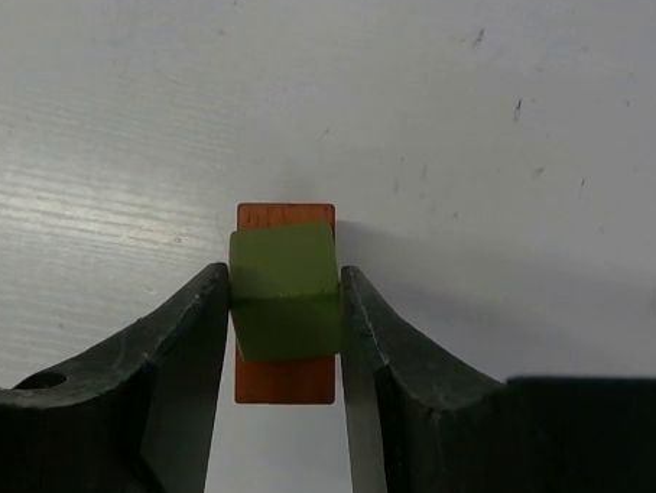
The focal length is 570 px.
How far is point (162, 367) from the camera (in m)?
0.08
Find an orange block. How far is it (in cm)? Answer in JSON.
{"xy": [289, 380], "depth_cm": 16.7}
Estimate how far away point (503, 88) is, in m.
0.25
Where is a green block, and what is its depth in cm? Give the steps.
Position in the image: (283, 268)
Edge pixels: (280, 227), (290, 359)
Span in the image = √((290 - 280)² + (359 - 227)²) = 132 px
Actual span ≈ 3.9 cm
Depth = focal length × actual span / span in the image = 570 × 3.9 / 132 = 16.8 cm
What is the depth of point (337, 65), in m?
0.25
